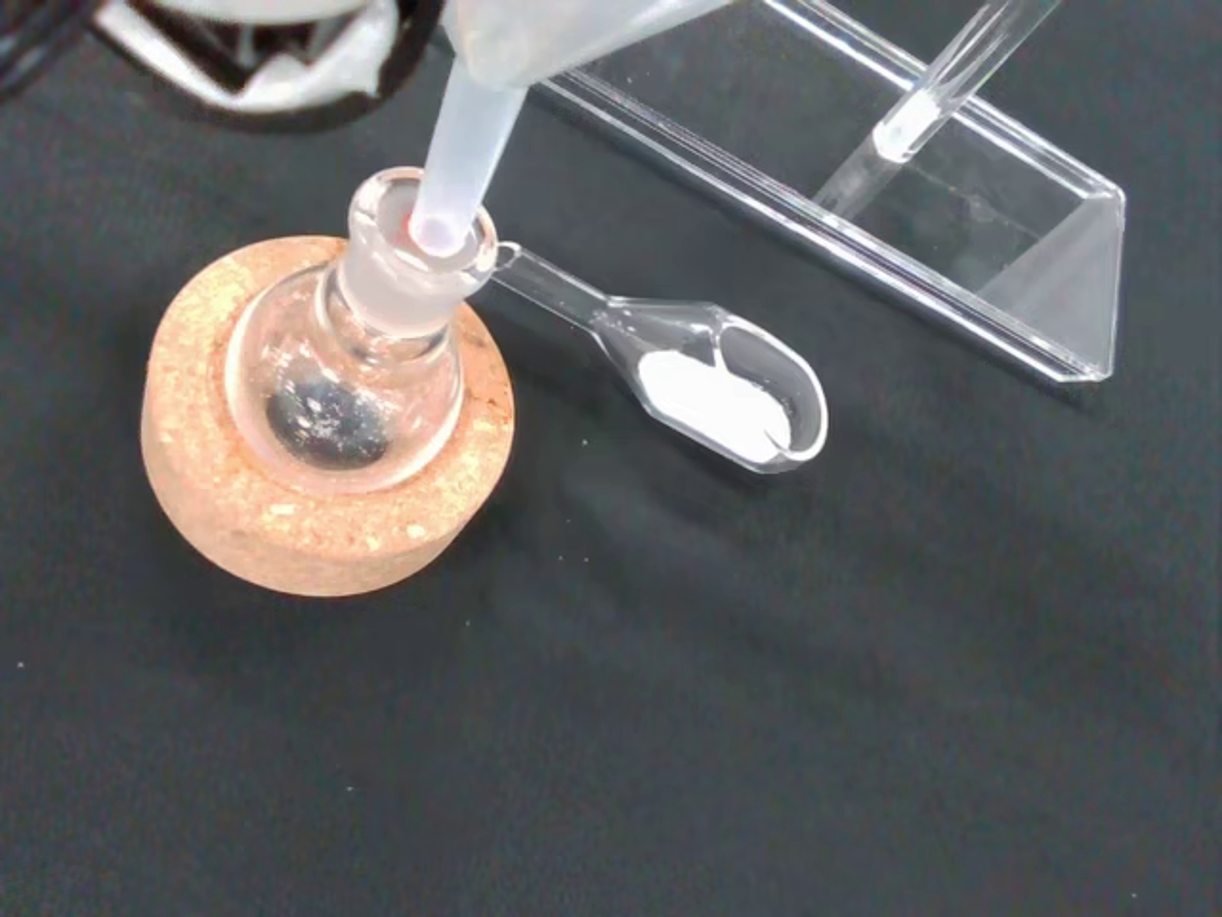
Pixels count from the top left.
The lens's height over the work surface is 0.260 meters.
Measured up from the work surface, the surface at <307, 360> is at 0.045 meters.
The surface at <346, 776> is 0.000 meters above the work surface.
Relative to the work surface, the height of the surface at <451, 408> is 0.036 meters.
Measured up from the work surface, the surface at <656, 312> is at 0.022 meters.
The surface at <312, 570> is 0.017 meters above the work surface.
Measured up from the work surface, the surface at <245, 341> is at 0.036 meters.
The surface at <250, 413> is 0.031 meters above the work surface.
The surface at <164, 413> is 0.029 meters above the work surface.
